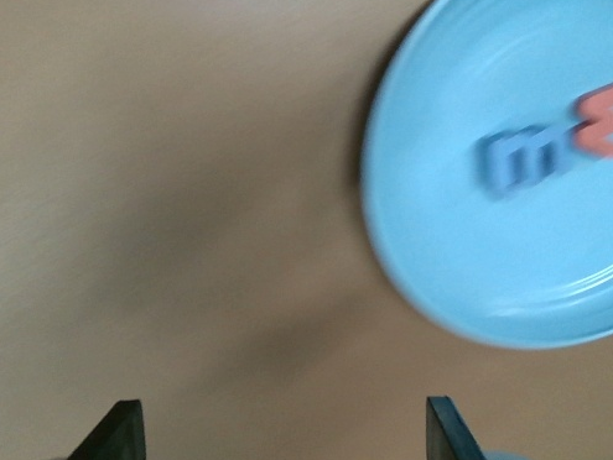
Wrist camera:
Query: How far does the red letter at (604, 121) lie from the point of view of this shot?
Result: Around 0.219 m
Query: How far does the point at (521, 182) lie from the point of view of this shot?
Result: Around 0.229 m
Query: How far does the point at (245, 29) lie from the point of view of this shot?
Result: Around 0.205 m
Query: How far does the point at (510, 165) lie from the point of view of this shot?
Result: Around 0.226 m
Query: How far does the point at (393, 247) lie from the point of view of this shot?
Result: Around 0.226 m
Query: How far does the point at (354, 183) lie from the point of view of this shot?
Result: Around 0.233 m
